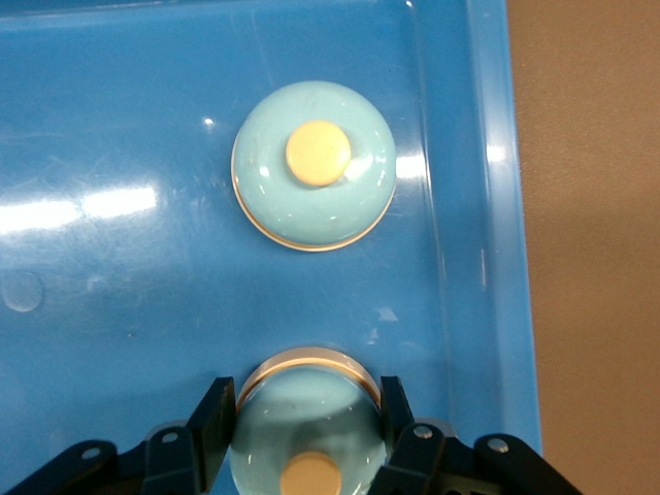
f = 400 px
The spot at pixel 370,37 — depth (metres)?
Around 0.164 m.
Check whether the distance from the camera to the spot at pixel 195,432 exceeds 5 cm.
Yep
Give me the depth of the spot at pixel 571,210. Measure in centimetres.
Roughly 17.7 cm from the viewpoint.
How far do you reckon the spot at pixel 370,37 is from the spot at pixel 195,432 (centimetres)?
That's roughly 16.0 cm.
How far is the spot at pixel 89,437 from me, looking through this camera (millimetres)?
It's roughly 168 mm from the lens.
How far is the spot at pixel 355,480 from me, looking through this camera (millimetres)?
Depth: 130 mm.
